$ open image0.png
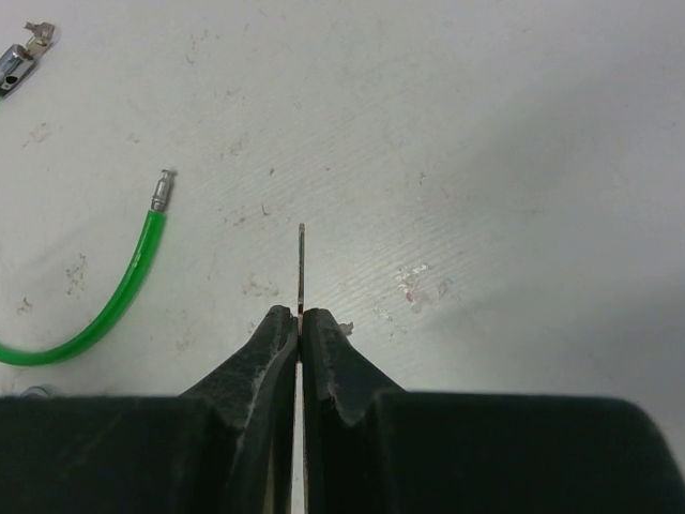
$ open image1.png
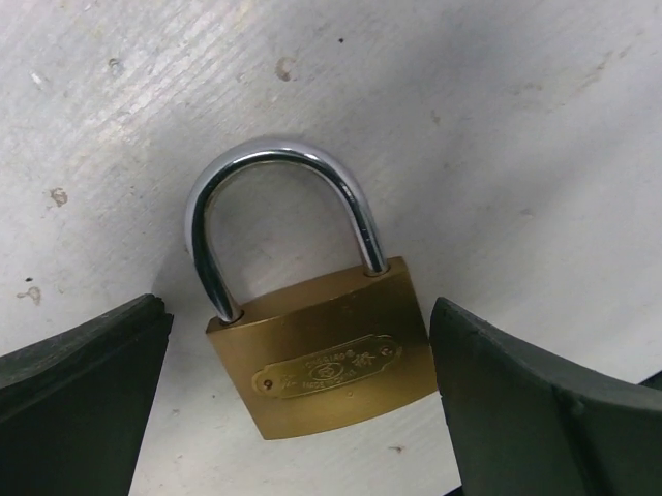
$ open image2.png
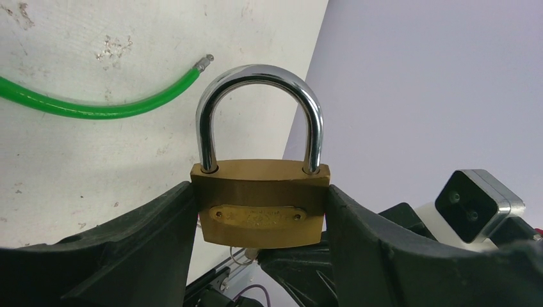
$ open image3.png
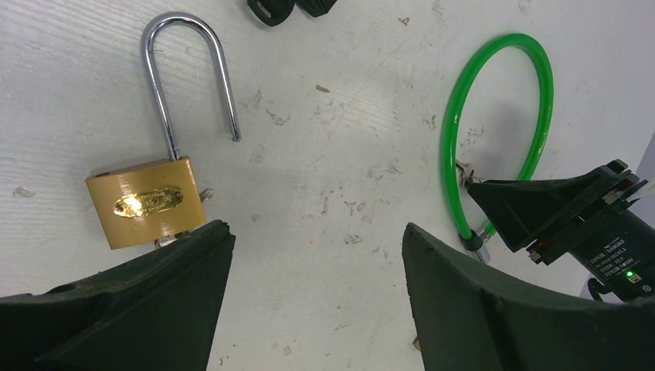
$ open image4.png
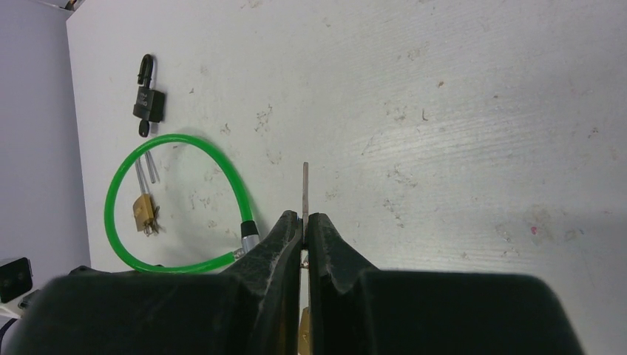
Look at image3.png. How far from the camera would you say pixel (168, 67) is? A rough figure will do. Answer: 20 centimeters
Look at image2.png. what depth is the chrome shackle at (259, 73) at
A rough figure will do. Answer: 11 centimeters
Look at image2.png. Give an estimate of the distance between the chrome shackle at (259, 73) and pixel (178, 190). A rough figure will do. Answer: 6 centimeters
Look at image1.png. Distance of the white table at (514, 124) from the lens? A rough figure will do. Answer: 13 centimeters
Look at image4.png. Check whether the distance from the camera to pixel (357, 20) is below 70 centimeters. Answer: Yes
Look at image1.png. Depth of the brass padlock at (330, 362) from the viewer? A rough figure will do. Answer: 14 centimeters
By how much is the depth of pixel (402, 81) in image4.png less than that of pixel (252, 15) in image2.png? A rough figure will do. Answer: 13 centimeters
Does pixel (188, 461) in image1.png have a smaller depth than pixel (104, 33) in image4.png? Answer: Yes
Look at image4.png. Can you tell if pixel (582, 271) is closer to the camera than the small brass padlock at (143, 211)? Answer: Yes
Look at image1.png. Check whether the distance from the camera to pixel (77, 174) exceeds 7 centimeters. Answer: Yes
